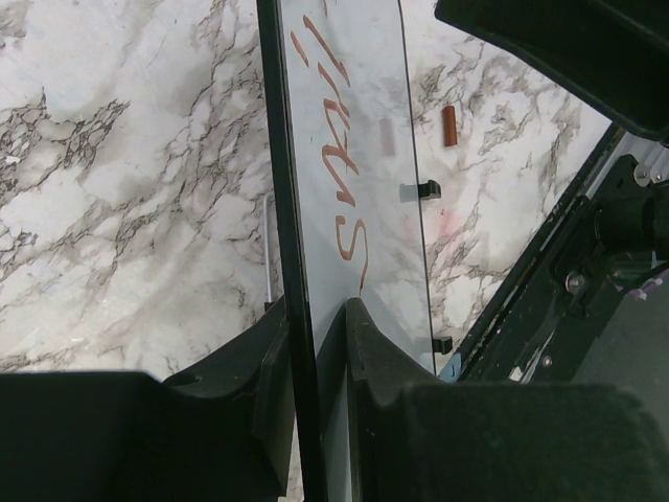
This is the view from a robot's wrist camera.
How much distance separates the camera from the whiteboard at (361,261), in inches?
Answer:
7 in
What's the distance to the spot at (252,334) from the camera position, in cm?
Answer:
10 cm
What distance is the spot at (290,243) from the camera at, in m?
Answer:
0.11 m
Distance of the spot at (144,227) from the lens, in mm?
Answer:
324 mm
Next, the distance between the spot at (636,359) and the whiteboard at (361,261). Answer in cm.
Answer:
52 cm
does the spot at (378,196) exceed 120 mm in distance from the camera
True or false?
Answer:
true
